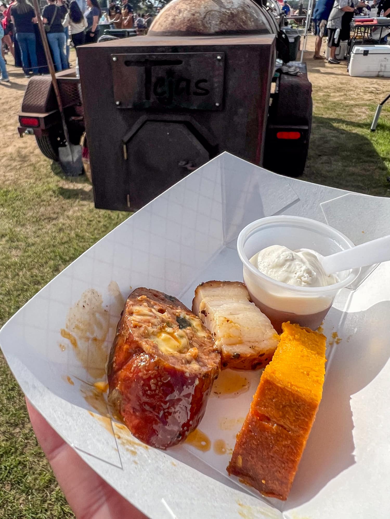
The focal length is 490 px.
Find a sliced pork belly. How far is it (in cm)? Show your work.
Location: (235, 325)
Opposite edges: (205, 283), (265, 365)
Span in the image = sqrt((265 - 205)**2 + (365 - 283)**2) = 102 px
Real span ~ 4.1 cm
Distance from the camera = focal length * real span / span in the image = 490 * 4.1 / 102 = 19.7 cm
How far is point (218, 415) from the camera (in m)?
0.19
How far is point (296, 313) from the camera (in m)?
0.21
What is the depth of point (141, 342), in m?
0.18
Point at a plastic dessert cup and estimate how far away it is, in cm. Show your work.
Location: (284, 292)
Opposite edges: (277, 217), (307, 327)
Span in the image = sqrt((307 - 277)**2 + (327 - 217)**2) = 114 px
Real span ~ 5.2 cm
Distance from the camera = focal length * real span / span in the image = 490 * 5.2 / 114 = 22.4 cm
